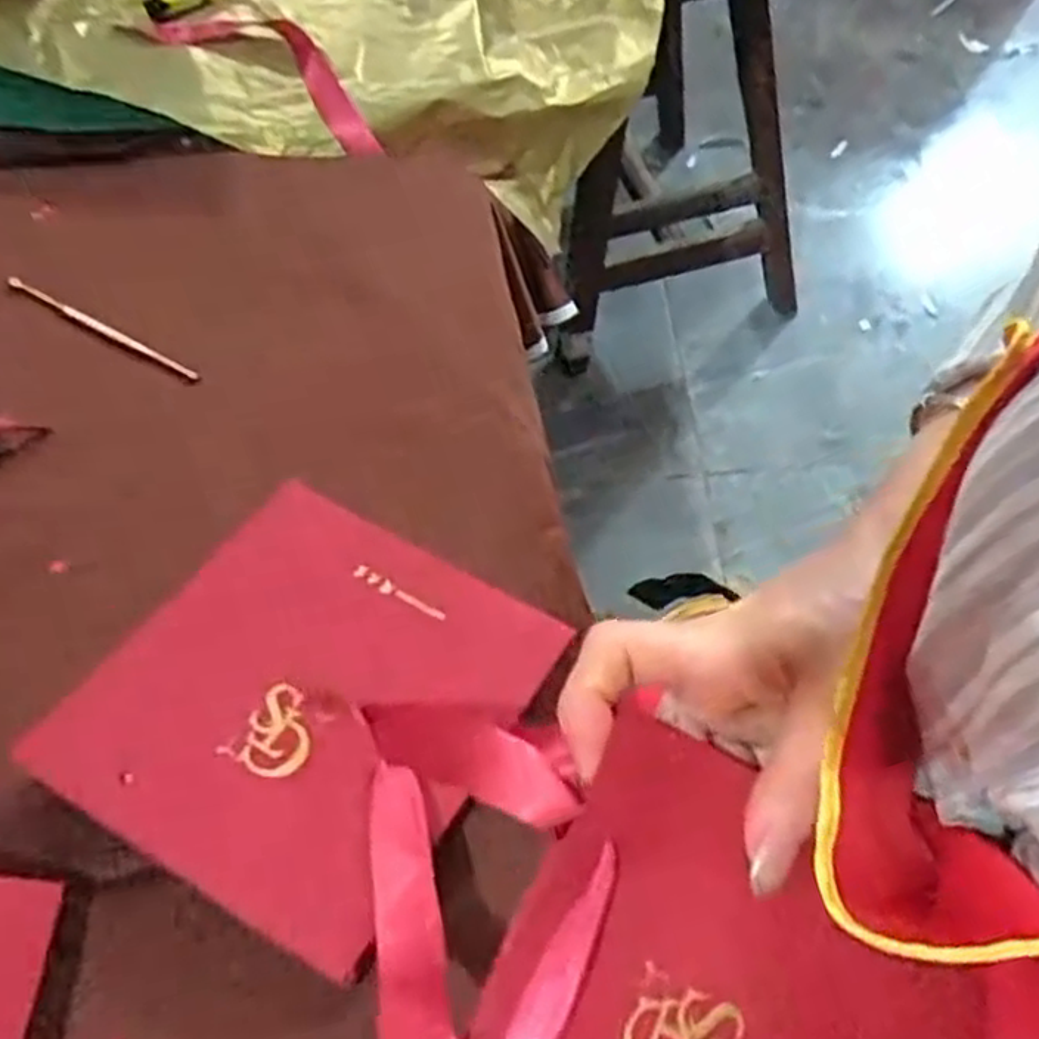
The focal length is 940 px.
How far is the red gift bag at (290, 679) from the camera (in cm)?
34.5
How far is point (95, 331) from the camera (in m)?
0.447
